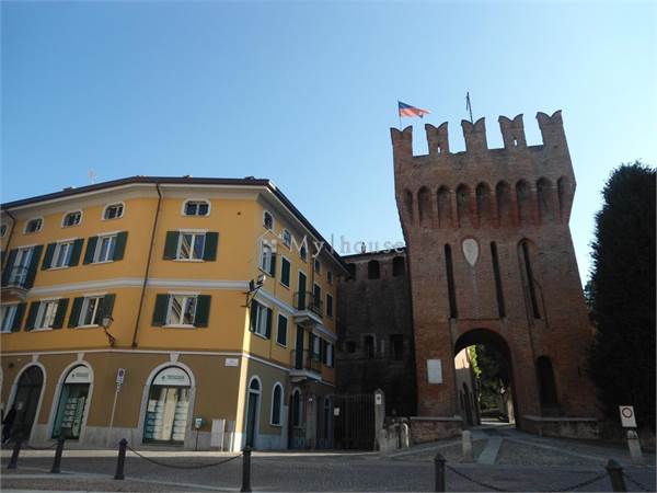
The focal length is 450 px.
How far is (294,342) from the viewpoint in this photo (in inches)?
885

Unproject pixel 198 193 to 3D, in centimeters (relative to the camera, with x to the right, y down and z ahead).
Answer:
(-578, -237, 2003)

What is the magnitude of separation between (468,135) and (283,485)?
20.7m

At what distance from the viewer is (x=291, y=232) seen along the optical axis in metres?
23.4

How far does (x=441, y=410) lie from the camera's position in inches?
784

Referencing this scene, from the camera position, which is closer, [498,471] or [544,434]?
[498,471]

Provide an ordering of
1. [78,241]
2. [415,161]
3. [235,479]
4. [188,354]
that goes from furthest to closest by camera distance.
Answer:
[415,161]
[78,241]
[188,354]
[235,479]

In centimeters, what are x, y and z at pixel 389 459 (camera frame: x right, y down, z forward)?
(194, 679, 1434)

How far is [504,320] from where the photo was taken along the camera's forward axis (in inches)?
834

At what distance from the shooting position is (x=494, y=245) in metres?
22.9

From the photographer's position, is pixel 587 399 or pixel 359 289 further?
pixel 359 289

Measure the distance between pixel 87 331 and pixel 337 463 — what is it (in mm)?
11798

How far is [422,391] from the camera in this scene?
67.1 ft

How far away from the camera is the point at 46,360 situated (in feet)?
61.4

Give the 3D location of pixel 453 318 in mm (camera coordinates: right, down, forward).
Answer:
(6050, 3461, 21688)

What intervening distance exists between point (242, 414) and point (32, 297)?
38.3 feet

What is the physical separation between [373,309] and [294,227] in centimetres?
1023

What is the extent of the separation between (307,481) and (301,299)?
14.3 metres

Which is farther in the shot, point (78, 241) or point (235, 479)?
point (78, 241)

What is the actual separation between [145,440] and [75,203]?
11.9 metres

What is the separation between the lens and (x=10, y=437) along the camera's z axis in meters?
17.6

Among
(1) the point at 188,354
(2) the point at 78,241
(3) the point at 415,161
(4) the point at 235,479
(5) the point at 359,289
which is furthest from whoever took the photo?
(5) the point at 359,289

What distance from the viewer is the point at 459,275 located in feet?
73.7
